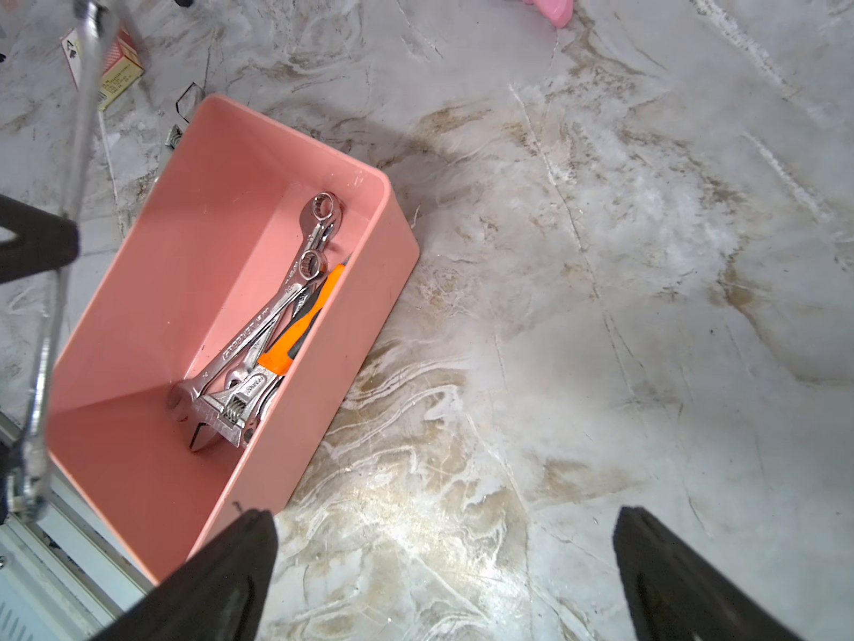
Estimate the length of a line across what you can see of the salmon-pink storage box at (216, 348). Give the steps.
True span ≈ 16.7 cm
Endpoints: (100, 285), (335, 412)
Apparent span = √((335 − 100)² + (412 − 285)²) = 267 px
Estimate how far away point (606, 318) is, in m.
0.23
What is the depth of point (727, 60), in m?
0.24
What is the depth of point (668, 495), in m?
0.21
